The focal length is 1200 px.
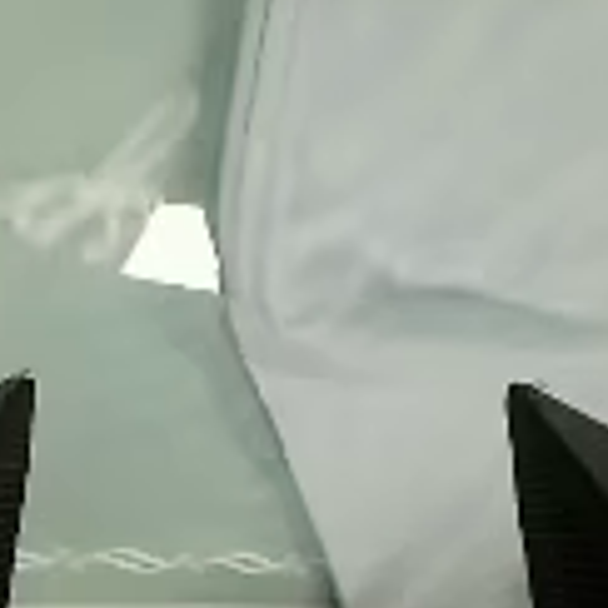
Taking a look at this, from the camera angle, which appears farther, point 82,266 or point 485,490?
point 485,490

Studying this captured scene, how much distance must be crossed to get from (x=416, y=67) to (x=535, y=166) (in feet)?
0.150

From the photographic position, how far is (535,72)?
0.261 meters

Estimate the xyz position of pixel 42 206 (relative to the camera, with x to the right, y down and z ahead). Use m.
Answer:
(-0.053, -0.020, 0.242)

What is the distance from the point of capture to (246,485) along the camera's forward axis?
322 millimetres

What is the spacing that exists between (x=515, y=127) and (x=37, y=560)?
0.164m

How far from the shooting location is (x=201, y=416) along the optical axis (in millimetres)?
299

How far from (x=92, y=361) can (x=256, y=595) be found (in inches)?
4.53

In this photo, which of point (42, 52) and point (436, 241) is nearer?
point (42, 52)

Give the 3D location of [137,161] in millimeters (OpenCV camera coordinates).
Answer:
(-34, -29, 244)

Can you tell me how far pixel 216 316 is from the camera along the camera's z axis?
0.280 meters

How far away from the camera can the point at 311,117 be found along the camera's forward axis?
250 millimetres

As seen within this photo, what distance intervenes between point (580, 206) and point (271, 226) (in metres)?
0.079

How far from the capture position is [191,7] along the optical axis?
224mm

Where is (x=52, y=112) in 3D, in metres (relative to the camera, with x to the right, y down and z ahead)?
(-0.049, -0.037, 0.229)

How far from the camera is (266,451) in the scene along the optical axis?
316 mm

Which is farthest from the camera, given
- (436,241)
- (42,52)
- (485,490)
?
(485,490)

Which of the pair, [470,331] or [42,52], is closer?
[42,52]

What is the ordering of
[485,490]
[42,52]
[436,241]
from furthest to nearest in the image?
1. [485,490]
2. [436,241]
3. [42,52]

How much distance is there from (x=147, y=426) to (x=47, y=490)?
30 millimetres

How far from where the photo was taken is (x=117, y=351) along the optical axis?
0.903 feet

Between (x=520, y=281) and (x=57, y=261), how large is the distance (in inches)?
4.64

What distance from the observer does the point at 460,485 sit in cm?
35.5
